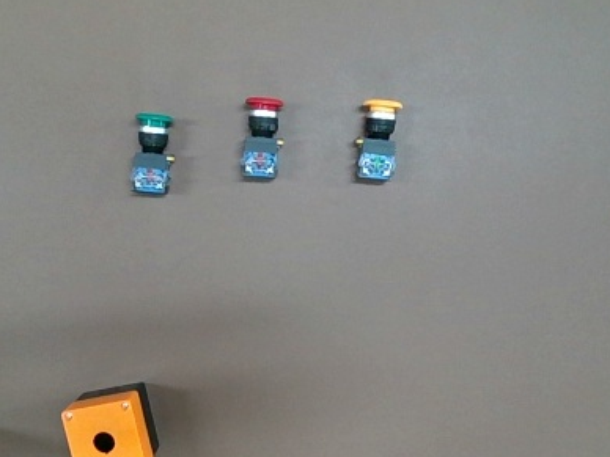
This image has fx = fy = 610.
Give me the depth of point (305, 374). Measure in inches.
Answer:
Its depth is about 25.5 in.
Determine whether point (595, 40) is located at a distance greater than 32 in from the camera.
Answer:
No.
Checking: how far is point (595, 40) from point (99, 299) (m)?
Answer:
Straight line: 0.574 m.
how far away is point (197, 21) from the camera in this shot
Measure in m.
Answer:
0.628 m.
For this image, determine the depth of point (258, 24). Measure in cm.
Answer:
63.0 cm, roughly.
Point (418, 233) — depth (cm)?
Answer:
Estimated at 64.4 cm.
